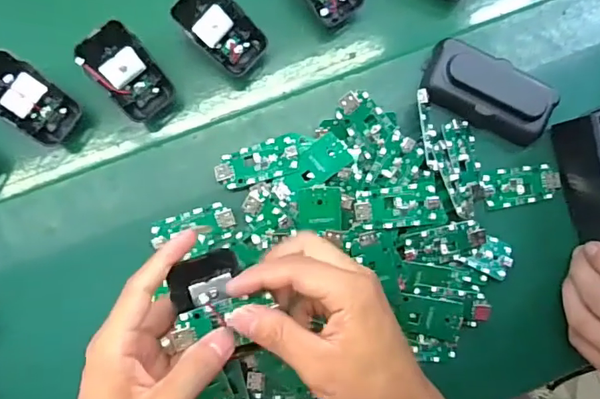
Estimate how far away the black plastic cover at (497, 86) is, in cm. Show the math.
Endpoints: (427, 62), (550, 119)
Physical span ~ 10.9 cm
Span in the image = sqrt((550 - 427)**2 + (119 - 62)**2) = 136 px
Focal length ~ 500 px
Depth = focal length * physical span / span in the image = 500 * 10.9 / 136 = 40.1 cm
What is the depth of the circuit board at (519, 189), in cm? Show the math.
Endpoints: (479, 192), (560, 180)
Physical span ~ 6.7 cm
Span in the image = sqrt((560 - 479)**2 + (192 - 180)**2) = 82 px
Depth = focal length * physical span / span in the image = 500 * 6.7 / 82 = 40.9 cm
